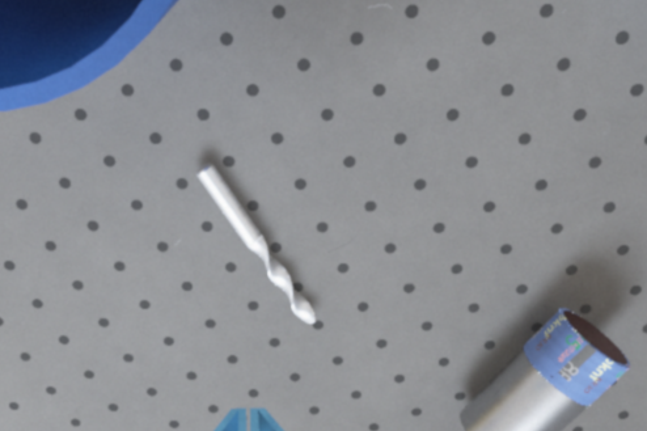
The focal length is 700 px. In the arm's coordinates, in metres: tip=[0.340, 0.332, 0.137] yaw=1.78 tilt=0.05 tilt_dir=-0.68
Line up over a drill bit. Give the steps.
Drill bit: pixel (252, 237)
Spot straight below the gripper: (254, 259)
Gap right in the image: about -0.001 m
Gap up in the image: about 0.011 m
Image right, in the arm's axes = (cos(yaw), sin(yaw)) = (cos(1.78), sin(1.78)) = (-0.208, 0.978)
Image up, in the arm's axes = (-sin(yaw), cos(yaw)) = (-0.978, -0.208)
Move = gap right * image right + gap up * image up = -0.001 * (-0.208, 0.978) + 0.011 * (-0.978, -0.208) = (-0.011, -0.003) m
New position = tip + move = (0.340, 0.332) + (-0.011, -0.003) = (0.329, 0.329) m
Distance to move = sqrt((-0.011)^2 + (-0.003)^2) = 0.011 m
Already lined up (within 0.02 m)? 0.011 < 0.02, so yes
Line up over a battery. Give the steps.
Battery: pixel (542, 389)
Spot straight below the gripper: (254, 259)
Gap right in the image: about 0.089 m
Gap up in the image: about -0.033 m
Image right, in the arm's axes = (cos(yaw), sin(yaw)) = (cos(1.78), sin(1.78)) = (-0.208, 0.978)
Image up, in the arm's axes = (-sin(yaw), cos(yaw)) = (-0.978, -0.208)
Move = gap right * image right + gap up * image up = 0.089 * (-0.208, 0.978) + (-0.033) * (-0.978, -0.208) = (0.014, 0.094) m
New position = tip + move = (0.340, 0.332) + (0.014, 0.094) = (0.354, 0.426) m
Distance to move = sqrt(0.014^2 + 0.094^2) = 0.095 m
Already lined up (within 0.02 m)? 0.095 >= 0.02, so no
